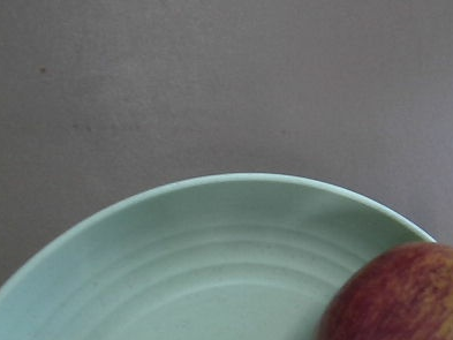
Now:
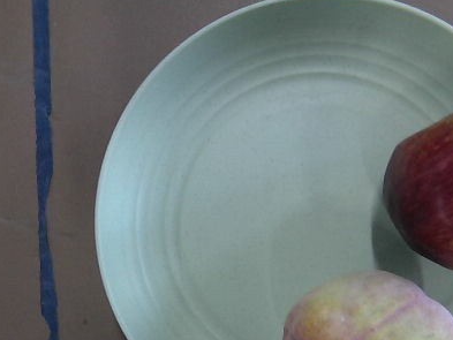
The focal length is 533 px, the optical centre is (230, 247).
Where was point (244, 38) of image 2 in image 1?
[162, 222]
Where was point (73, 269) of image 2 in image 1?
out of view
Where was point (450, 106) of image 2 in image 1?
hidden
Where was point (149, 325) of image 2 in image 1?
out of view
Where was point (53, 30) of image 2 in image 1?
out of view
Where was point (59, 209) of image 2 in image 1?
out of view
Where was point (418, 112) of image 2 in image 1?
hidden
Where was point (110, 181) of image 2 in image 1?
out of view
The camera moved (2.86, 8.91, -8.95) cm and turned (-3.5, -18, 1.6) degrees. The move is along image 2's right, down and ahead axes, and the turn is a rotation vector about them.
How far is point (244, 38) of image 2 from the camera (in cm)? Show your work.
In image 1: (162, 222)
Lens distortion: small
With the camera's turn undone = (162, 222) rotated by (3.5, 18, -1.6) degrees = (330, 188)
Parallax in y = 188 − 38 = 150 px
Pixels from centre = 188 − 247 = -59 px
Depth = (focal length × move down − pixels from centre × move ahead) ÷ parallax = (533 × 8.91 − (-59) × (-8.95)) ÷ 150 = (4749.03 − 528.05) ÷ 150 = 4220.98 ÷ 150 = 28.1 cm
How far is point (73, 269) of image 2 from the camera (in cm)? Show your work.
In image 1: out of view, so can't triangulate
Depth ≈ 30.7 cm
